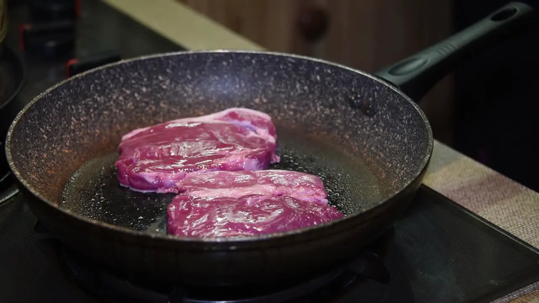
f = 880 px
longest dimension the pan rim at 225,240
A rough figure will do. 27 centimetres
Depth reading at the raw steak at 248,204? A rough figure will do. 64 centimetres
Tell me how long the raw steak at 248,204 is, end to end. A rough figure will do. 12 centimetres
